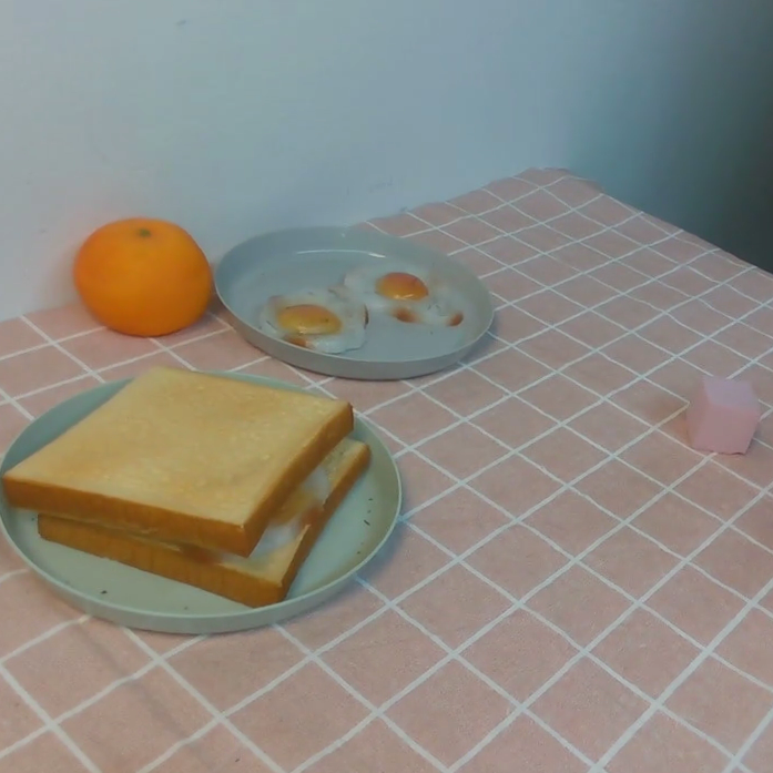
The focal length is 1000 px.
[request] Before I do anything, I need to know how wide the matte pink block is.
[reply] 4.8 centimeters
